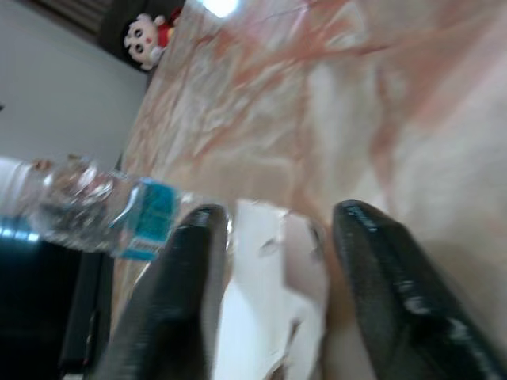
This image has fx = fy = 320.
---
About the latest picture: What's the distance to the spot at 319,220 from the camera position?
15.6 cm.
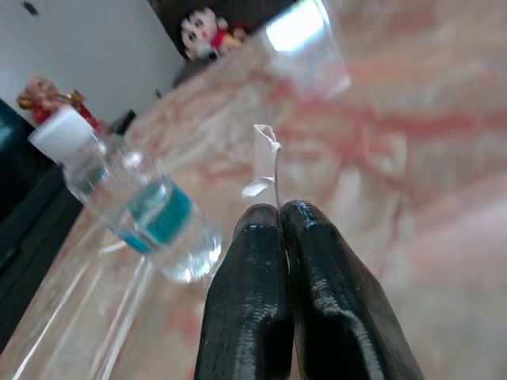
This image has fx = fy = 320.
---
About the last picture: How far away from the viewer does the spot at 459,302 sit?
14.0 cm.
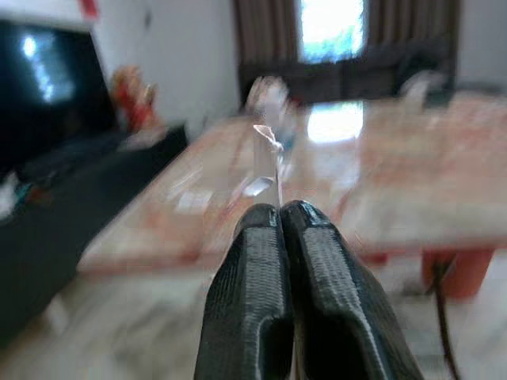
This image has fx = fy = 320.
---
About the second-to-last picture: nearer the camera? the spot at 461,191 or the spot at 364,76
The spot at 461,191.
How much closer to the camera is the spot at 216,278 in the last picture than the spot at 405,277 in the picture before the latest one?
9.3 cm.
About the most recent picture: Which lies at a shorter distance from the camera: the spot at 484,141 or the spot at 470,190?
The spot at 470,190.
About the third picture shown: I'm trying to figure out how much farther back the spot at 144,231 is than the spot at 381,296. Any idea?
36.6 cm.
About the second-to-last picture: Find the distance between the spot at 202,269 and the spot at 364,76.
24.9 cm.
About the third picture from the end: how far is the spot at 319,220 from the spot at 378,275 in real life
8.7 cm.
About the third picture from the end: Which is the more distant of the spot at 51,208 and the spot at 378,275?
The spot at 51,208.
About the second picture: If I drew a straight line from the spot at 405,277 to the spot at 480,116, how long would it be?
12.6 cm.
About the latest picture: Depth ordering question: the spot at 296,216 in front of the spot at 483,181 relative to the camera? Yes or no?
Yes.
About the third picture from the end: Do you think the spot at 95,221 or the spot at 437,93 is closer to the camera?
The spot at 437,93.
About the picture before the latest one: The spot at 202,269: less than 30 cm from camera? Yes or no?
Yes.
